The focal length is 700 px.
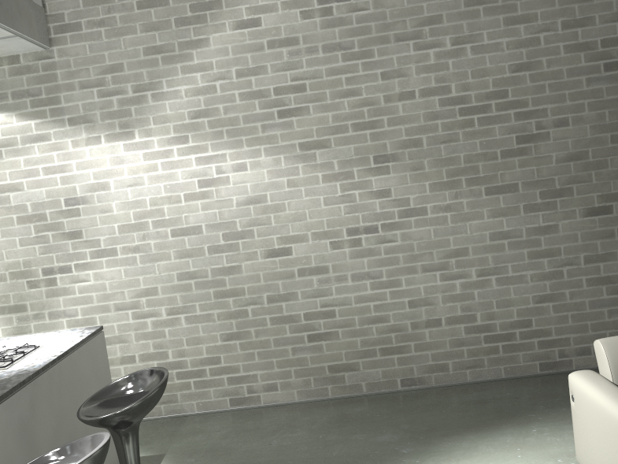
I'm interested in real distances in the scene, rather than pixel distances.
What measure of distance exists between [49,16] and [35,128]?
33.8 inches

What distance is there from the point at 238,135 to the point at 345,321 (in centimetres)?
166

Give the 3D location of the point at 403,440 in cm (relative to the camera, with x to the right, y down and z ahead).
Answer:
(60, 134, 448)

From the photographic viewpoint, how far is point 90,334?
13.8ft

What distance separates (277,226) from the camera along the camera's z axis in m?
5.40

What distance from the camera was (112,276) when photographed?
17.9 ft

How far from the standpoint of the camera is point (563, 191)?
17.6 ft

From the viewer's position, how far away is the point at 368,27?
5.29 m

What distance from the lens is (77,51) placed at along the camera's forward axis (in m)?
5.32

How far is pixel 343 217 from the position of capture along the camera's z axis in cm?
539

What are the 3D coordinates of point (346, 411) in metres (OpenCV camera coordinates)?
(0.28, 1.33, 5.16)

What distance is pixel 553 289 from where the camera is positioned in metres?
5.42

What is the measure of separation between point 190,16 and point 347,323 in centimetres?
264

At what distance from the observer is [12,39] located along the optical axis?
4.91 m

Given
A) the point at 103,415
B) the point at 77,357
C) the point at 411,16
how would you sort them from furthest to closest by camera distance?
the point at 411,16, the point at 77,357, the point at 103,415

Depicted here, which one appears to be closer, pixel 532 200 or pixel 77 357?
pixel 77 357

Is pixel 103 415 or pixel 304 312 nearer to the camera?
pixel 103 415

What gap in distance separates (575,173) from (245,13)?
275cm

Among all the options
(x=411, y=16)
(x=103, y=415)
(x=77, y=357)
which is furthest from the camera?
(x=411, y=16)

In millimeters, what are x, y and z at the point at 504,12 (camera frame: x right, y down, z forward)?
(1436, -1618, 5268)

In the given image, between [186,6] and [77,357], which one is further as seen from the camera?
[186,6]

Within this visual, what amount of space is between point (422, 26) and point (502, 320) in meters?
2.31

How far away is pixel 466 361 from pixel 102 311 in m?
2.89
